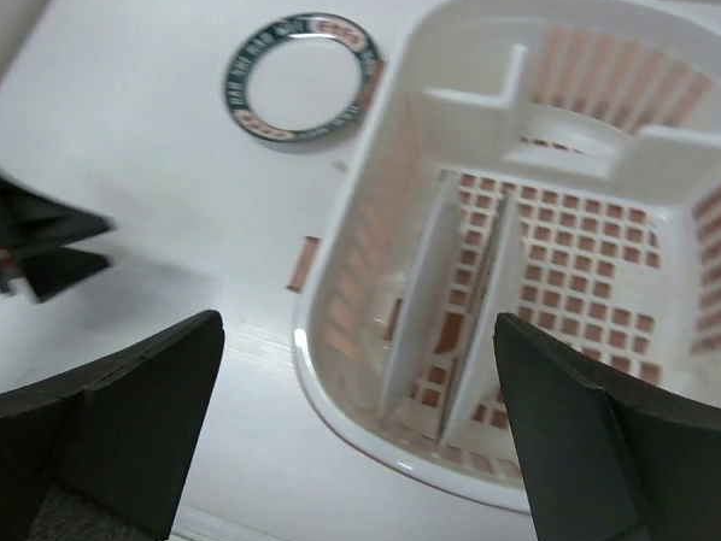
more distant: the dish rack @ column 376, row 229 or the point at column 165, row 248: the point at column 165, row 248
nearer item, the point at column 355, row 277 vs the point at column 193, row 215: the point at column 355, row 277
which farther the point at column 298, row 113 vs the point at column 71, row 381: the point at column 298, row 113
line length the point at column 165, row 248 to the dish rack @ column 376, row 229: 27 centimetres
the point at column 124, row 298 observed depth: 54 centimetres
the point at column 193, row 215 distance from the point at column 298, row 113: 18 centimetres
